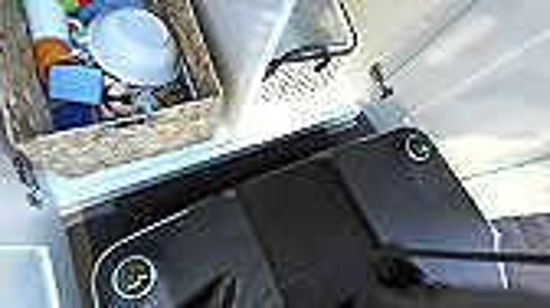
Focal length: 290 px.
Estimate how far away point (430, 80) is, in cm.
64.4
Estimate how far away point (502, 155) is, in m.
0.597
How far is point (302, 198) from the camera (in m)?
0.543
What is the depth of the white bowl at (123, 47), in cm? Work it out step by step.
Actual span ≈ 15.9 cm
Opposite edges: (90, 47), (175, 47)
Span in the image = 175 - 90 = 85 px
Distance from the camera = focal length · actual span / span in the image = 290 · 15.9 / 85 = 54.2 cm
